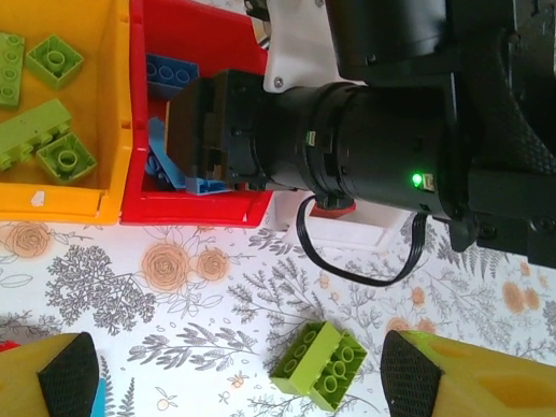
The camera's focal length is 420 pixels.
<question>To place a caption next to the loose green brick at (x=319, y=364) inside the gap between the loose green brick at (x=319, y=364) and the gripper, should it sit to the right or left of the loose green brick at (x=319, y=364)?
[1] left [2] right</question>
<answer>1</answer>
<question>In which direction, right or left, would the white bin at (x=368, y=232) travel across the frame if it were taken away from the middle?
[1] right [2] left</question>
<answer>1</answer>
